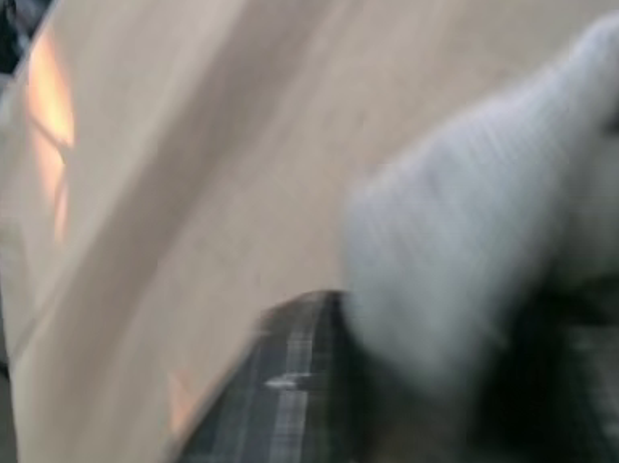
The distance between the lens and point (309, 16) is 228 mm.
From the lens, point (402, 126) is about 168 mm away.
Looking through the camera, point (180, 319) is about 222 mm away.
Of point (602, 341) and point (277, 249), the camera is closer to point (602, 341).
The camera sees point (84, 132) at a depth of 379 mm.
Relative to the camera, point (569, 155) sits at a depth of 70 mm.
